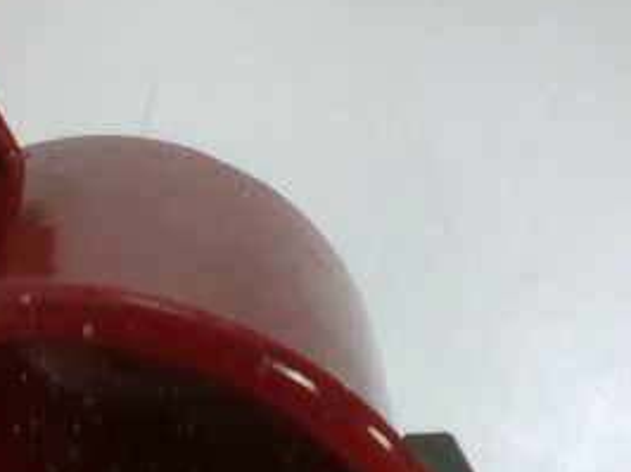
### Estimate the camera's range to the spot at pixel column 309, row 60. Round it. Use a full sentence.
From the lens, the spot at pixel column 309, row 60 is about 0.37 m away.

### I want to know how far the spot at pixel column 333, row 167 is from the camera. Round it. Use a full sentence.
Relative to the camera, the spot at pixel column 333, row 167 sits at a depth of 0.37 m.

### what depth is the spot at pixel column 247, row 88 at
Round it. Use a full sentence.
The range from the camera to the spot at pixel column 247, row 88 is 0.37 m.

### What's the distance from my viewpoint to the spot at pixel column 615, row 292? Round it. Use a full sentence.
From the lens, the spot at pixel column 615, row 292 is about 0.38 m away.

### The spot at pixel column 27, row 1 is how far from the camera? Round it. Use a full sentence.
The camera's distance to the spot at pixel column 27, row 1 comes out to 0.36 m.

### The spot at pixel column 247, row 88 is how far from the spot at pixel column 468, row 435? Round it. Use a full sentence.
Taking depth into account, the spot at pixel column 468, row 435 and the spot at pixel column 247, row 88 are 0.10 m apart.

